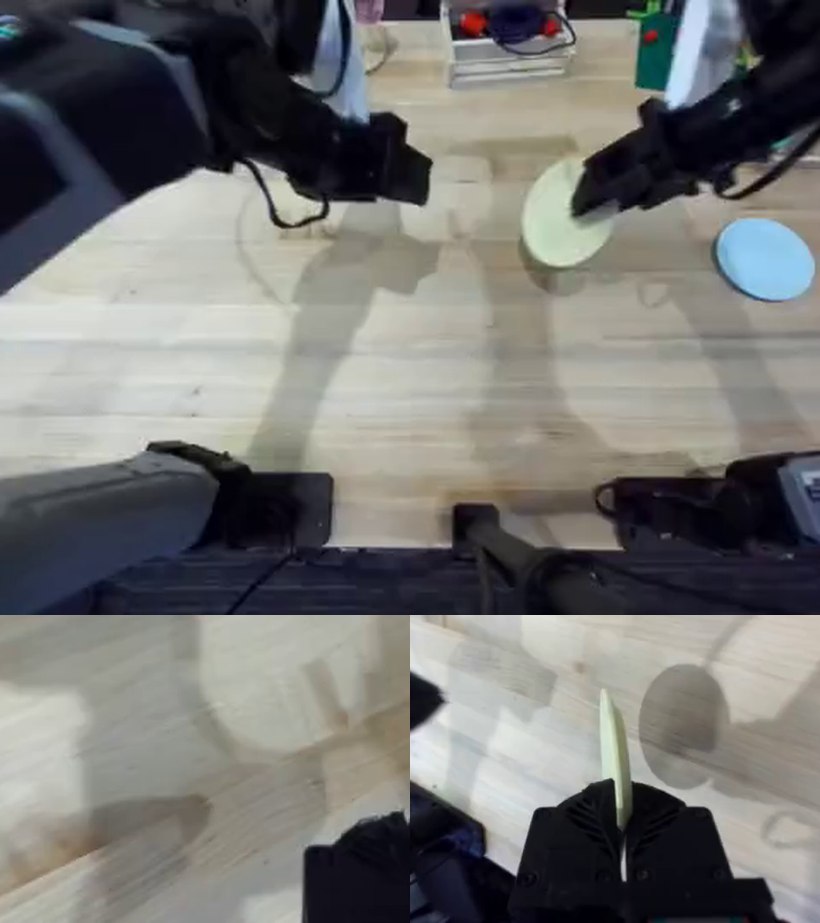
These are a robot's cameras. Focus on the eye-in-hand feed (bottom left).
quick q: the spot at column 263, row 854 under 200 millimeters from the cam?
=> No.
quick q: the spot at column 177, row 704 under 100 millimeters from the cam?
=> No.
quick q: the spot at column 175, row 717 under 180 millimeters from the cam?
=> No.
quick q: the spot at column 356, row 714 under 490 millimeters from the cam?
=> Yes.
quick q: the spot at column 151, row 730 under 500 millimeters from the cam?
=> Yes.
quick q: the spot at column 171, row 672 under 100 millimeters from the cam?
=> No.
